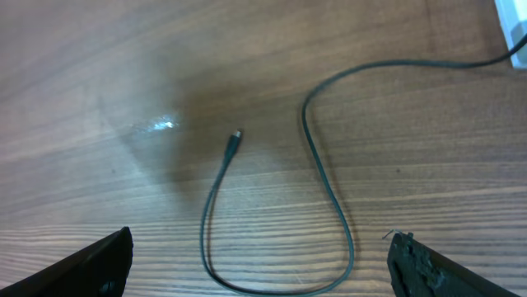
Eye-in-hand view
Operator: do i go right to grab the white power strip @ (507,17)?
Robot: yep
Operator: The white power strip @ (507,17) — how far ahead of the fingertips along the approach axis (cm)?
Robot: About 18 cm, forward only.
